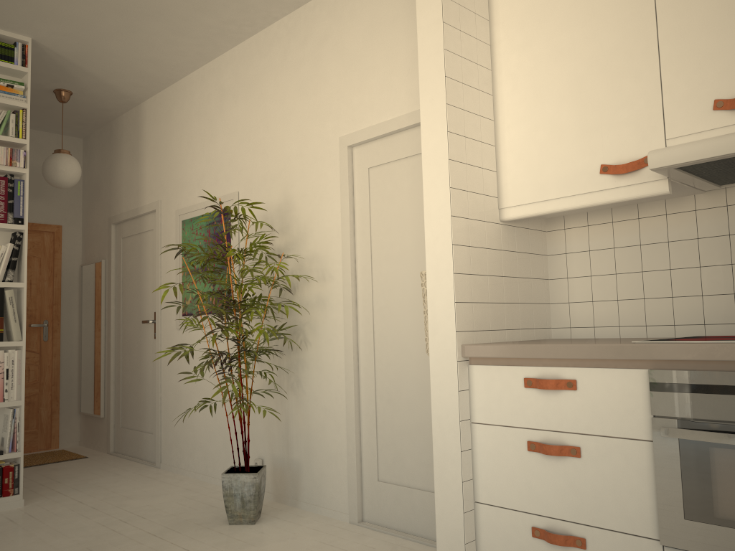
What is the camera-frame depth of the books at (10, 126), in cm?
401.3
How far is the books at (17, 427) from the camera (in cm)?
388.3
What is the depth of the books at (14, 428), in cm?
388.7
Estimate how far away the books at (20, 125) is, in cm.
405.0
